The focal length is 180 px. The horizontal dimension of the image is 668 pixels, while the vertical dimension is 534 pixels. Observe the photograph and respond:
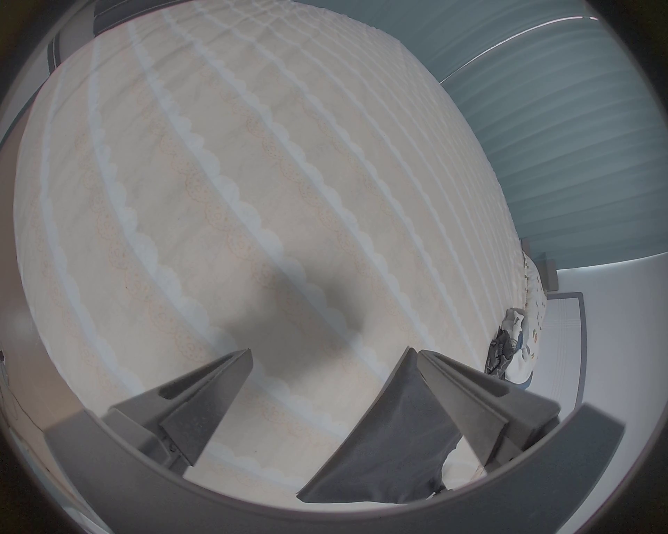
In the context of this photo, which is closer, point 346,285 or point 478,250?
point 346,285

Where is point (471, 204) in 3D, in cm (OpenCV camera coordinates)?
(34.3, -15.5, 36.8)

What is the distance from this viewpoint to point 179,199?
10.5cm

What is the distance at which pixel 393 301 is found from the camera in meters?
0.20

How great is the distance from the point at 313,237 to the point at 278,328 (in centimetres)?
8.2

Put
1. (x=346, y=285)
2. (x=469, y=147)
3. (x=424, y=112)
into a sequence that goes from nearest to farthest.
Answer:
(x=346, y=285), (x=424, y=112), (x=469, y=147)

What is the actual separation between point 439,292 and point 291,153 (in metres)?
0.26

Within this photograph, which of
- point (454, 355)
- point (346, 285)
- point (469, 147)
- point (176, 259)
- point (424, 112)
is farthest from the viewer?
point (469, 147)

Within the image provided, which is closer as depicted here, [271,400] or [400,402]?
[271,400]

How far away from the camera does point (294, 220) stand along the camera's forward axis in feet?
0.49

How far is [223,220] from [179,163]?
0.07 metres

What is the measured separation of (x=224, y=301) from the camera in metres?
0.12

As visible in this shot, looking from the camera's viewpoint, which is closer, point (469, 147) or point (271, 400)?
point (271, 400)

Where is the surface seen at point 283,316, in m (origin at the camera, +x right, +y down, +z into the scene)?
(-0.039, 0.039, 0.137)

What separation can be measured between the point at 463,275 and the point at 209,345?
384 mm

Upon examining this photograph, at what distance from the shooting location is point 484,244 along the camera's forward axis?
1.265 ft

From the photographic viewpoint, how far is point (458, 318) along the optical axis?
0.27m

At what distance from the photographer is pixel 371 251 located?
18.7 centimetres

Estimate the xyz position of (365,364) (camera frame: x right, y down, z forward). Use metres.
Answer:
(0.033, 0.099, 0.169)

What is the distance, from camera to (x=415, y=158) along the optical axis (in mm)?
261

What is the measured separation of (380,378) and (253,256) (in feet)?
0.58

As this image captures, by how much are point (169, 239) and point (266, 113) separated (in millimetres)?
152

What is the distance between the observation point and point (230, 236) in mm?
123
